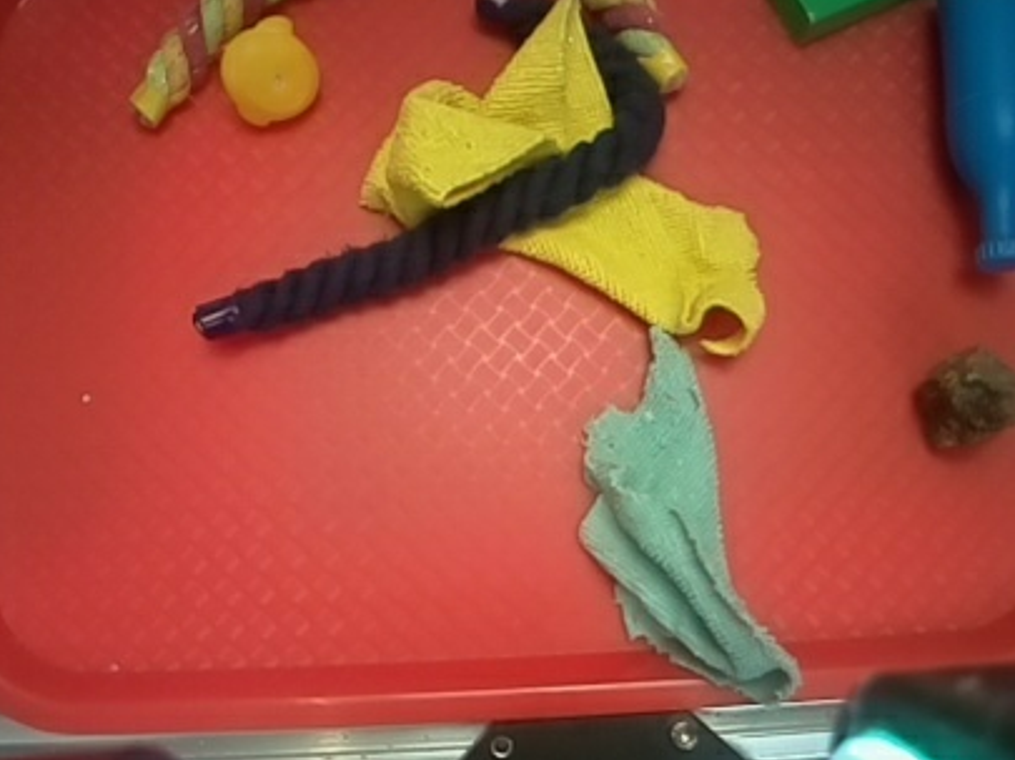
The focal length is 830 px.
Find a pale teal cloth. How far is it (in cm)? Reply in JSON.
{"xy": [675, 533], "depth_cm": 25.2}
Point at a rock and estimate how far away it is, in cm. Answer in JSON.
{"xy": [976, 395], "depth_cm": 26.1}
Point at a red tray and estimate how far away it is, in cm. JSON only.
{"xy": [404, 620], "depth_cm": 27.7}
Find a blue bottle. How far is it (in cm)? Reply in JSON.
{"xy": [991, 104], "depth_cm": 27.0}
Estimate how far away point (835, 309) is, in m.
0.29
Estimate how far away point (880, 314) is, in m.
0.29
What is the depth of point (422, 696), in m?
0.26
